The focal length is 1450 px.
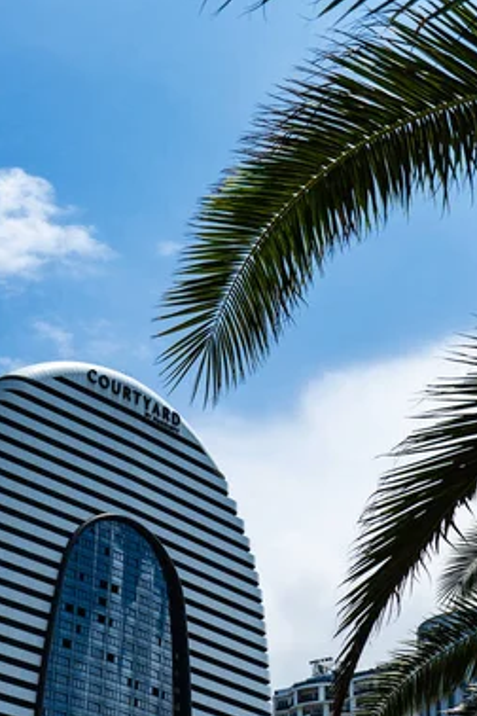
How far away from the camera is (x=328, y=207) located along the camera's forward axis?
5778 millimetres

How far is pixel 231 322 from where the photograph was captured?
19.8 ft

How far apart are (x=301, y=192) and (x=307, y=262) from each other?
28 centimetres

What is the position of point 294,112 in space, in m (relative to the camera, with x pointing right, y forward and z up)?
(0.21, 5.66, 0.94)

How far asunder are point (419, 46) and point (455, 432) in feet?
4.86

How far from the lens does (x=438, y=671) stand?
11233 mm

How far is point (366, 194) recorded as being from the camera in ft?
18.9

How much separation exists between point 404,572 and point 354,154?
5.51 feet

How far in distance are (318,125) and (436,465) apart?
57.8 inches

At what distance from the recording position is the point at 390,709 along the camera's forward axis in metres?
11.3

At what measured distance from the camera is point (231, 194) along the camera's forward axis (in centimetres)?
587

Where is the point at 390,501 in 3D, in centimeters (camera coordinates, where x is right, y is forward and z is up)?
(53, 508, -50)

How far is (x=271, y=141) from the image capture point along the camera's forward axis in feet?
18.8

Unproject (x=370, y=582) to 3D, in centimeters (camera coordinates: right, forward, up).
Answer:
(46, 506, -78)

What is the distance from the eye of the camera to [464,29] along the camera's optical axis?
540cm

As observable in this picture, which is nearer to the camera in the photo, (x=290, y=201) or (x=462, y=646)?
(x=290, y=201)

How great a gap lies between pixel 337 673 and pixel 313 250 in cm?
175

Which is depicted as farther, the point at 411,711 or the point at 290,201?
the point at 411,711

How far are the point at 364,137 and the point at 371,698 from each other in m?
7.01

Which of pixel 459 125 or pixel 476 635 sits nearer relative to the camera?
pixel 459 125

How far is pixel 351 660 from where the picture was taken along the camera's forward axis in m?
5.00
